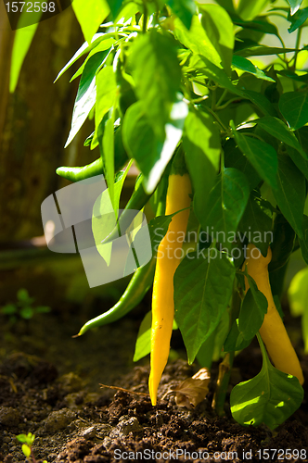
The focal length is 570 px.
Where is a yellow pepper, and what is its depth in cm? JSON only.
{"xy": [167, 277], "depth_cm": 38.2}
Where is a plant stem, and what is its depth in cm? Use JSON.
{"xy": [223, 383], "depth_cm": 41.9}
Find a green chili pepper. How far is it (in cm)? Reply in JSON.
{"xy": [133, 286], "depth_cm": 41.0}
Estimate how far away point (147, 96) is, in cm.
26.9
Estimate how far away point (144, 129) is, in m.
0.28
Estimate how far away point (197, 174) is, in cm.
28.6
